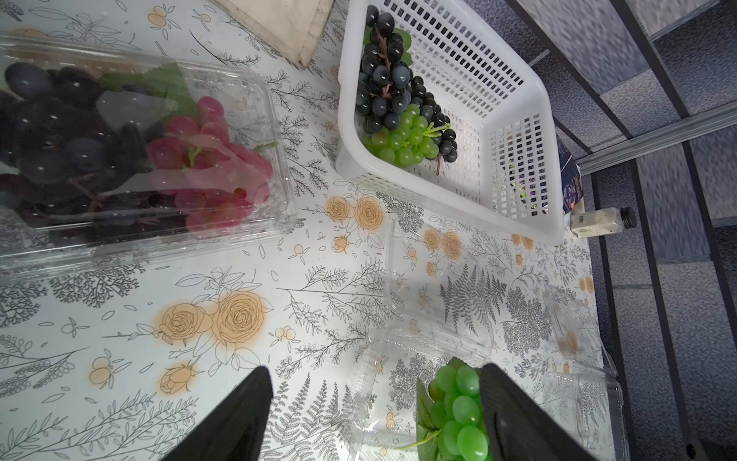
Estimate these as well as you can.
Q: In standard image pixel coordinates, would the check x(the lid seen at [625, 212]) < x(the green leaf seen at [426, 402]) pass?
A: no
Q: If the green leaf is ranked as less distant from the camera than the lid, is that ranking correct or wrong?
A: correct
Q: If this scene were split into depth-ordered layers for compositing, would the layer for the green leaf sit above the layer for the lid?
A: yes
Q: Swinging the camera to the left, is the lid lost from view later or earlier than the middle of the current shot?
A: earlier
